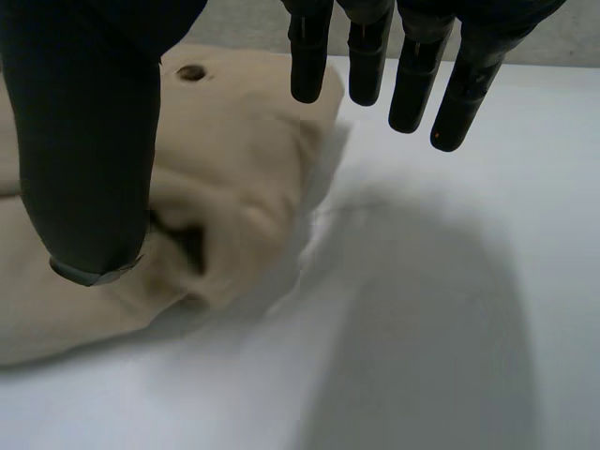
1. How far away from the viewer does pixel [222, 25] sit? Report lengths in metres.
0.72
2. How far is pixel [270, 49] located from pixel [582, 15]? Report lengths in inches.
19
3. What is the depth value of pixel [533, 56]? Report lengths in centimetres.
54
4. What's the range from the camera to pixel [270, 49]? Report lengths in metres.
0.71
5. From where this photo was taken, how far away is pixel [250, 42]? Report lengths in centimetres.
72
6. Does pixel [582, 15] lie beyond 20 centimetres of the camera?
Yep.
